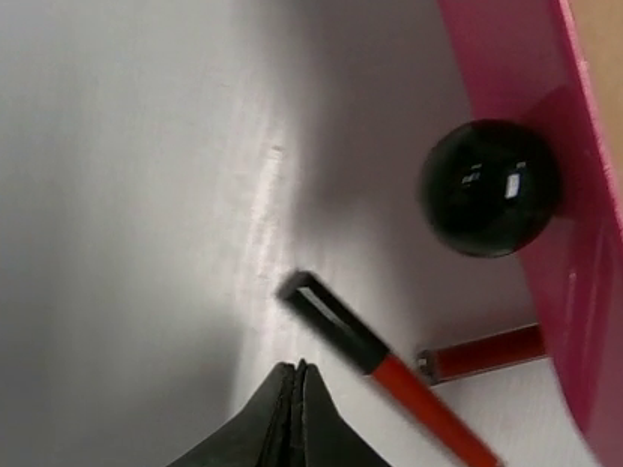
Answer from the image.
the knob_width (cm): 3
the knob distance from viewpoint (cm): 12
